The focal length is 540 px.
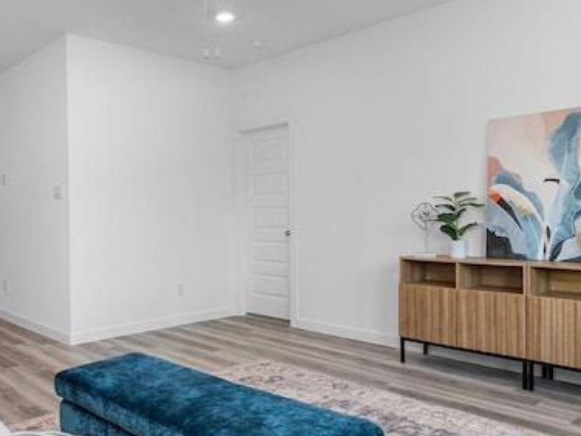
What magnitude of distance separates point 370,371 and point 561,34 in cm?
275

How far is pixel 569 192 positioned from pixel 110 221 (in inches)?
153

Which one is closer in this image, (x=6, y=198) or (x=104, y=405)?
(x=104, y=405)

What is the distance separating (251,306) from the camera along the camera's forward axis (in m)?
6.35

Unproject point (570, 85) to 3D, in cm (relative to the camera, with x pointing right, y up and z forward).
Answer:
(193, 92, 395)

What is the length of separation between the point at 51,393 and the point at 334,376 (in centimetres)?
194

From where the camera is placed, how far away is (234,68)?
6286 millimetres

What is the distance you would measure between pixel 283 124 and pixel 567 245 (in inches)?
118

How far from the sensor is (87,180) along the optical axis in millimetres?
4973

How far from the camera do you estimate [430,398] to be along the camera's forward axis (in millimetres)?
3557

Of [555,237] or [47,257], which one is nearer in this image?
[555,237]

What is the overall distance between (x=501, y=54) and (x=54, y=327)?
453cm

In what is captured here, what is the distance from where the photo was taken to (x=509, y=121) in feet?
13.8

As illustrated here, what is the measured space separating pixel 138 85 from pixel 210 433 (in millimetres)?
4433

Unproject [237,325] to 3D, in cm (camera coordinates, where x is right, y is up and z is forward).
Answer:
(-58, -114, 578)

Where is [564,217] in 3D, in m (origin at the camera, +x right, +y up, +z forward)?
(1.87, 0.01, 3.94)

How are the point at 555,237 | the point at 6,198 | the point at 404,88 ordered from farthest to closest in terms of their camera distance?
the point at 6,198, the point at 404,88, the point at 555,237

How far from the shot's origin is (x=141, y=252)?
17.9 ft

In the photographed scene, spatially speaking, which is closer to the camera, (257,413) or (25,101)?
(257,413)

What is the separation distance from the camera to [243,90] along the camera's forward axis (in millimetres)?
6225

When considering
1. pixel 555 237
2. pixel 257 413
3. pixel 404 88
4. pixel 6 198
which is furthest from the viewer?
pixel 6 198

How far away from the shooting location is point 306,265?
18.3ft

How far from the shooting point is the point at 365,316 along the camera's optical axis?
5065 mm
